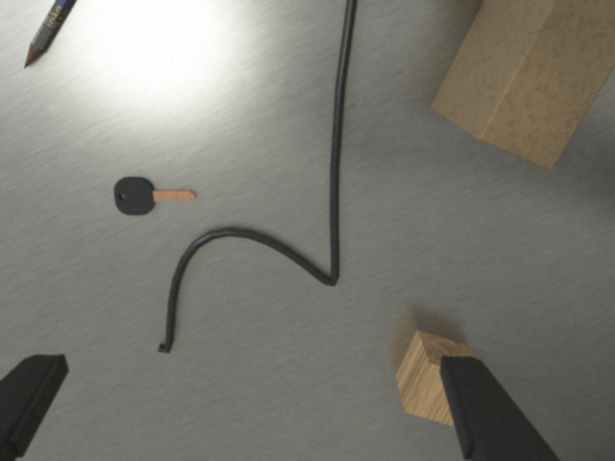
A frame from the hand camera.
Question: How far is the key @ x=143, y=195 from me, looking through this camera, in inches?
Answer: 13 in

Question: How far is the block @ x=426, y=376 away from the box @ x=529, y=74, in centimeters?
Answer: 19 cm

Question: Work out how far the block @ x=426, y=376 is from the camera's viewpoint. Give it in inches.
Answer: 13 in

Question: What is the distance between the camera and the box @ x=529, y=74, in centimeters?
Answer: 22 cm

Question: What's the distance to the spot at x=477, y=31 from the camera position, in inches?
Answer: 11 in

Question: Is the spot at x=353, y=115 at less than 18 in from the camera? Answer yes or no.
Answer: yes

